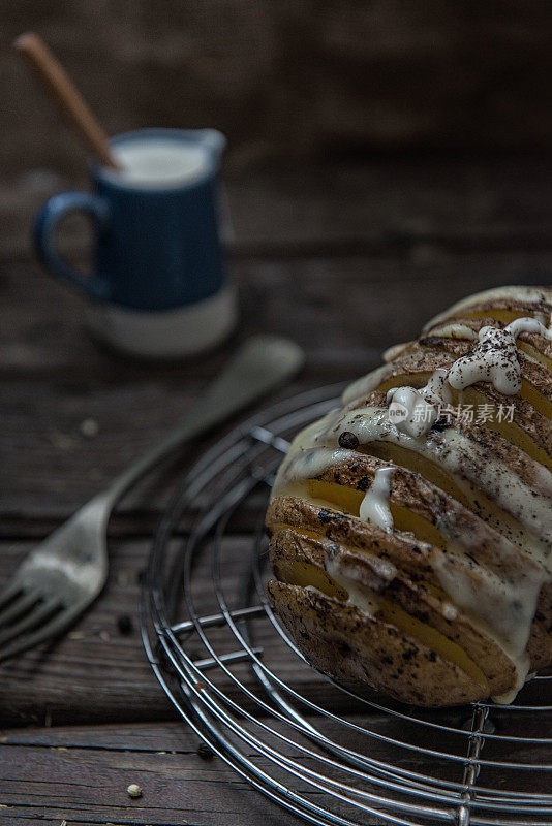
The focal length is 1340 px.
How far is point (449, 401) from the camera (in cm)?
37.7
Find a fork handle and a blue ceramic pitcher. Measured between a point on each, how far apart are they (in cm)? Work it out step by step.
Fork handle: at (219, 402), depth ≈ 48.9 cm
Blue ceramic pitcher: at (150, 245), depth ≈ 50.3 cm
Offset in the image plane ≈ 6.5 cm
Depth offset = 50.3 - 48.9 = 1.4 cm
Straight-line distance = sqrt(offset in the image plane^2 + depth offset^2) = sqrt(6.5^2 + 1.4^2) = 6.6 cm
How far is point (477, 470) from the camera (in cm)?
36.6
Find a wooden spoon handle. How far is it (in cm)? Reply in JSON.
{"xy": [65, 94], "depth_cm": 48.3}
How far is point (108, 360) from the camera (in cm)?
53.2
